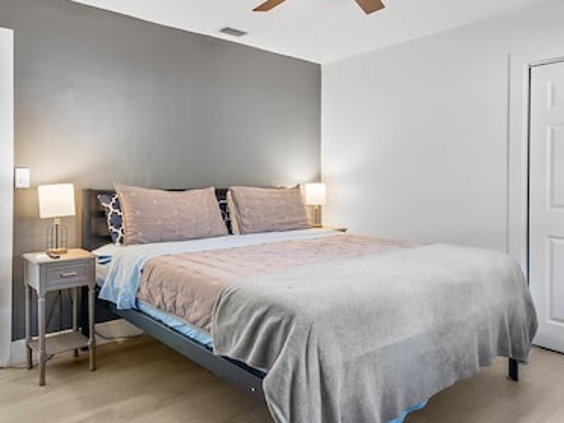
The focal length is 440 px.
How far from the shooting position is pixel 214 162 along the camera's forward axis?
418cm

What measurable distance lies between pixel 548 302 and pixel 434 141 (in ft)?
5.10

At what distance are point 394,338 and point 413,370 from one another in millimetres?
195

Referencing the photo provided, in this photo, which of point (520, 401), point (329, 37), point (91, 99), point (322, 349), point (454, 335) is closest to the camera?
point (322, 349)

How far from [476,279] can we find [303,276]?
0.99 m

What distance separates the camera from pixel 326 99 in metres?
5.12

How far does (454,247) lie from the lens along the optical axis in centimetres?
289

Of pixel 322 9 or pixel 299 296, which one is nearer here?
pixel 299 296

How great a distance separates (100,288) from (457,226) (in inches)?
117

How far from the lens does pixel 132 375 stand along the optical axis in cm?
283

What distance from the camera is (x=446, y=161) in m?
4.05

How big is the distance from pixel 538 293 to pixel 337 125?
8.21 ft

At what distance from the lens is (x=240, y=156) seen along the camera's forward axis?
4413mm

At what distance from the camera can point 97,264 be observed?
3.07 meters

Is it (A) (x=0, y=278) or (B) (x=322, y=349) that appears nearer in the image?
(B) (x=322, y=349)

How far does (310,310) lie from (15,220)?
236 centimetres

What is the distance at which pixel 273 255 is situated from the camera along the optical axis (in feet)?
9.09

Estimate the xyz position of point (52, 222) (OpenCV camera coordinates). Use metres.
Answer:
(-1.69, 0.08, 3.14)

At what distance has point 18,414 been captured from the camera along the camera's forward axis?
2308 millimetres

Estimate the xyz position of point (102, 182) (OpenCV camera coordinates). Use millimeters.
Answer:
(-1433, -232, 3402)

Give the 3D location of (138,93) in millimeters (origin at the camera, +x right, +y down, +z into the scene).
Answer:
(-1213, -1000, 3589)

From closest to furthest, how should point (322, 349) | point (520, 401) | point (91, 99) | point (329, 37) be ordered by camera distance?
point (322, 349), point (520, 401), point (91, 99), point (329, 37)

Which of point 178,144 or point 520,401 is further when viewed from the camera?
point 178,144
